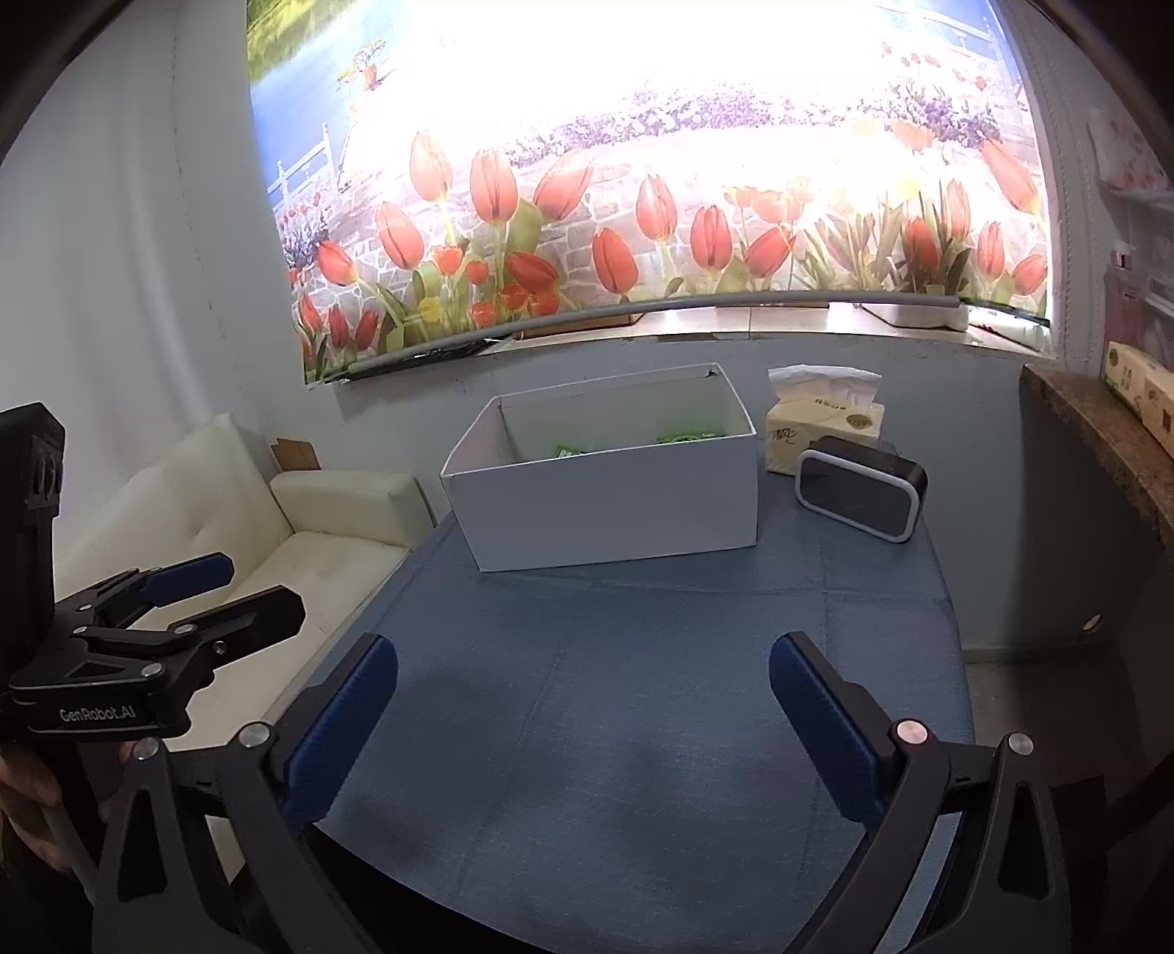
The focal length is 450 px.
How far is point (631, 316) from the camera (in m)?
0.721
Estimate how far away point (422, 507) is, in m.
1.062
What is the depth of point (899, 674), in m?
0.256
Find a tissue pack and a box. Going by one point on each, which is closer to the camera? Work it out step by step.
Tissue pack: pixel (821, 402), depth ≈ 44.9 cm
Box: pixel (633, 498), depth ≈ 39.6 cm
Comparison: 39.6 < 44.9
Answer: box
